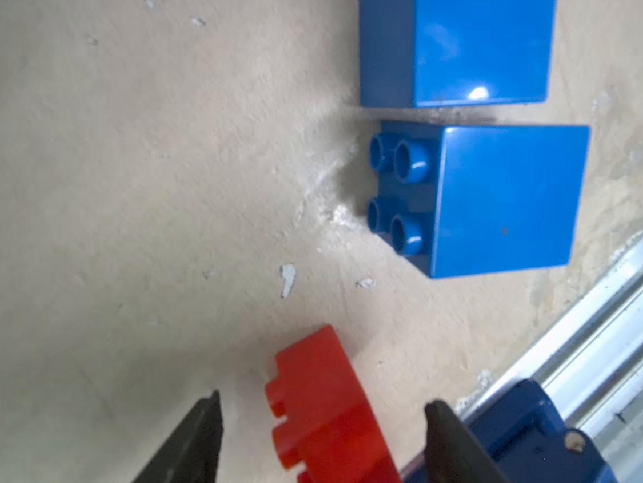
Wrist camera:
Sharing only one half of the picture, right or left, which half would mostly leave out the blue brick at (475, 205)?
left
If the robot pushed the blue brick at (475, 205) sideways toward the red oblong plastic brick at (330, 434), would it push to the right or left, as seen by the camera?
left
